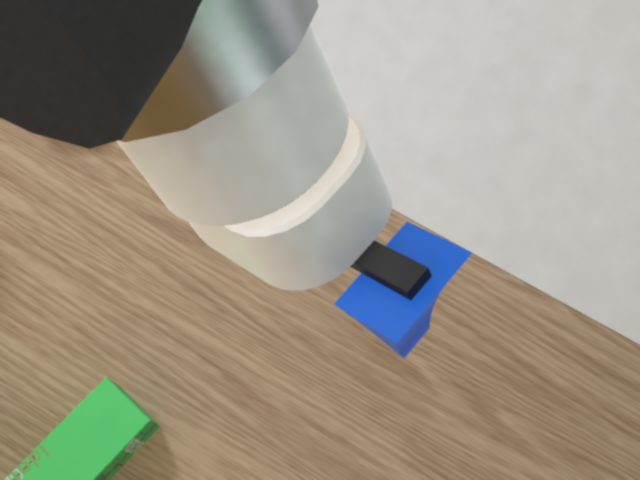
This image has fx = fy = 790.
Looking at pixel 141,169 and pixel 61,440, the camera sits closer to pixel 141,169.
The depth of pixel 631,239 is 1515 mm.
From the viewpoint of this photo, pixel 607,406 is 597 mm away.
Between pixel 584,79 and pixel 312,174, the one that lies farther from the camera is pixel 584,79.
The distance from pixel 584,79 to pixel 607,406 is 1174 mm.
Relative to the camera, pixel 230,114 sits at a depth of 219 mm.
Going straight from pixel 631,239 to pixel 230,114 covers 1436 mm.
